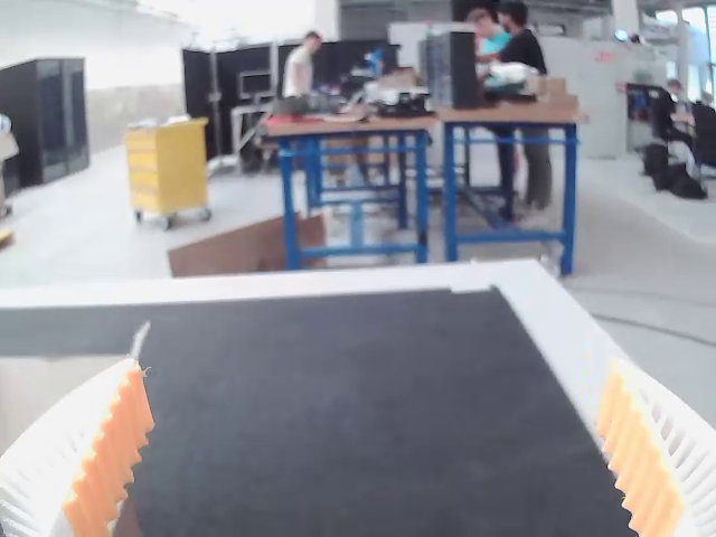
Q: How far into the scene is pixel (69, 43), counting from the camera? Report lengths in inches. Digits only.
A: 268.3
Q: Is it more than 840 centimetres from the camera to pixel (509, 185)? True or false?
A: False
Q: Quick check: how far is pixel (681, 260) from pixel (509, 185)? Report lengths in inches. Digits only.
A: 57.5
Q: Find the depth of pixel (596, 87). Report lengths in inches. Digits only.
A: 284.1
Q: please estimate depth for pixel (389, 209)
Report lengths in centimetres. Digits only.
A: 488.3
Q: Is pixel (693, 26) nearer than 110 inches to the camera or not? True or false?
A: False
